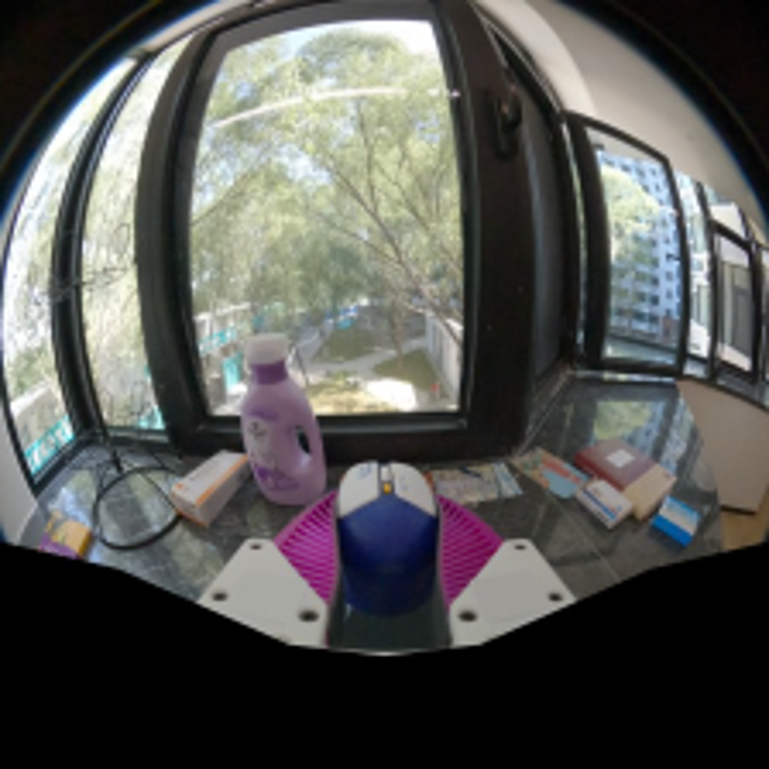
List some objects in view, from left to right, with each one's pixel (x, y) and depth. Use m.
- white small box: [207, 489]; 0.402 m
- purple detergent bottle: [272, 406]; 0.393 m
- printed paper: [485, 482]; 0.495 m
- printed paper: [544, 468]; 0.511 m
- white small box: [599, 499]; 0.376 m

